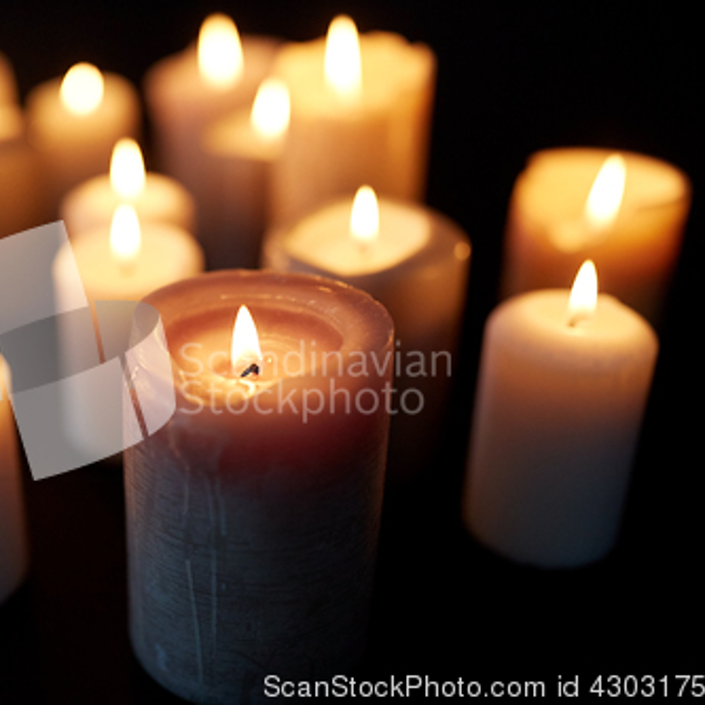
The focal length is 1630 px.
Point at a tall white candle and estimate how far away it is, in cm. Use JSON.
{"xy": [557, 424], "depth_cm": 48.3}
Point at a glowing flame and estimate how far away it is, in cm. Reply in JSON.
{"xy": [344, 58], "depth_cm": 60.6}
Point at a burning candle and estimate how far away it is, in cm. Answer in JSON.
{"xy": [257, 483], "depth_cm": 41.7}
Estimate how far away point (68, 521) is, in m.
0.52
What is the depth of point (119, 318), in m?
0.51
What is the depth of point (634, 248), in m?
0.55
